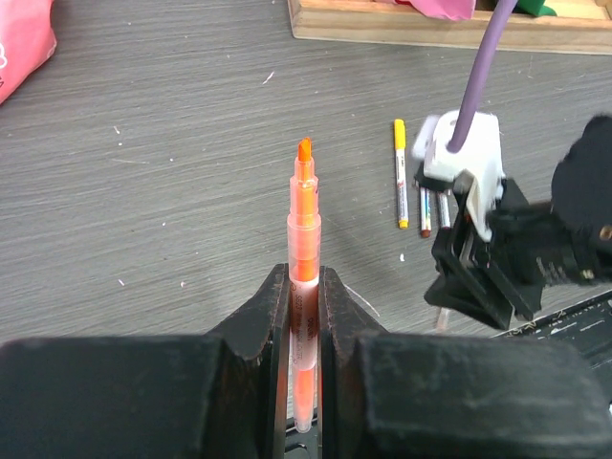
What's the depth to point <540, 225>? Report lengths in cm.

22.7 cm

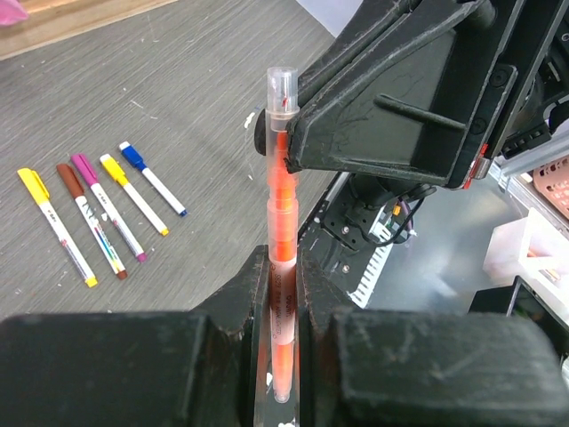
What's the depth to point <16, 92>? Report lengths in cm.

38.4 cm

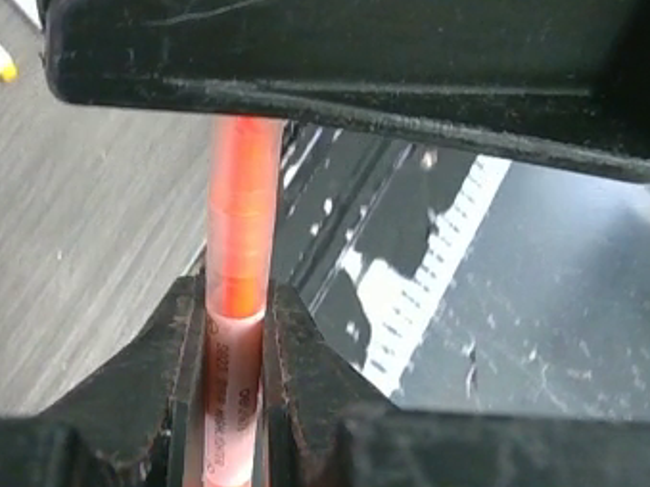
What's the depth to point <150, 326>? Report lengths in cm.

11.3 cm

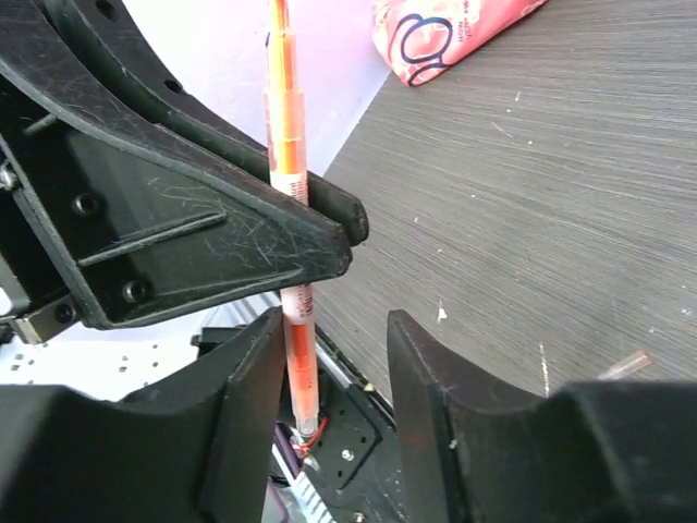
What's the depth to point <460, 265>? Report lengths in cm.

41.4 cm

